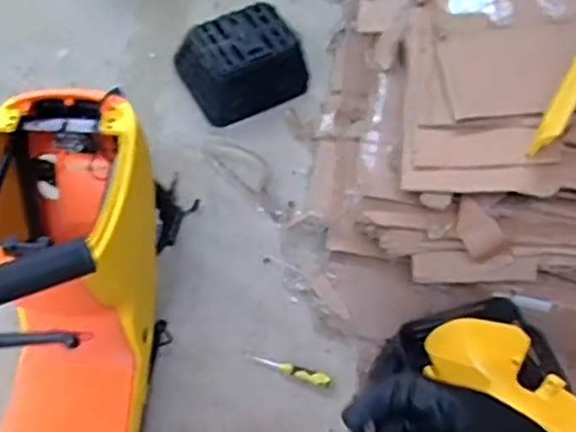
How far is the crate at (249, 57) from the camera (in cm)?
172.6
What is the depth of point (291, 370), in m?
1.411
